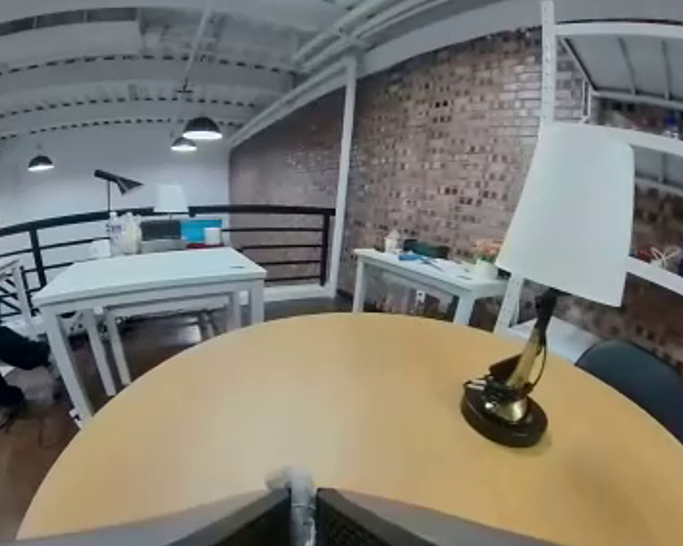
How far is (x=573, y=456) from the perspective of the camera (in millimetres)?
298

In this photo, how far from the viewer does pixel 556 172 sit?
284 millimetres

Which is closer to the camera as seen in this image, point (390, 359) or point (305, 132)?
point (390, 359)

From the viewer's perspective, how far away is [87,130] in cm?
432.7

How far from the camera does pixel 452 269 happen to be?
5.007 feet

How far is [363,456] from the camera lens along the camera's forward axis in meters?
0.285

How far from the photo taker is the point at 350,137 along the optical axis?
10.645 feet

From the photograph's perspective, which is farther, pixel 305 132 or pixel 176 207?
pixel 305 132

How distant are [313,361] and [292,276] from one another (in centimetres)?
326.5

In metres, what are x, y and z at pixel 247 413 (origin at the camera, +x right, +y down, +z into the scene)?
(-0.120, 0.178, 0.330)

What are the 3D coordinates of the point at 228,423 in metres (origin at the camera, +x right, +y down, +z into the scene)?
(-0.140, 0.182, 0.308)

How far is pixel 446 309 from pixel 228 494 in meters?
2.217

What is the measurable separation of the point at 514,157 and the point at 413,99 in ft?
3.668

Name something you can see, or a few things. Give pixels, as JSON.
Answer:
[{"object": "shelf", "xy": [678, 207]}]

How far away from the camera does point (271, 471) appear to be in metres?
0.246

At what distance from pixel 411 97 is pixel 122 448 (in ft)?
9.920

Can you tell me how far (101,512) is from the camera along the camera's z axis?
0.154 m

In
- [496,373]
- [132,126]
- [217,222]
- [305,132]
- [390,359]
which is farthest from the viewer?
[132,126]
